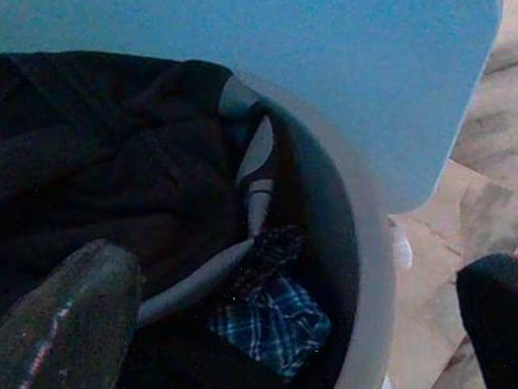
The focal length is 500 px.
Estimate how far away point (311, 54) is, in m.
0.31
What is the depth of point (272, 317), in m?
0.27
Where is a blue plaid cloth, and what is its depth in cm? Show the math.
Pixel: (277, 327)
Edge pixels: (248, 356), (298, 285)
Span in pixels = sqrt((298 - 248)^2 + (356 - 285)^2) = 87 px
True span ≈ 4.7 cm
Distance = focal length * true span / span in pixels = 500 * 4.7 / 87 = 27.0 cm
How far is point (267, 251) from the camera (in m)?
0.28
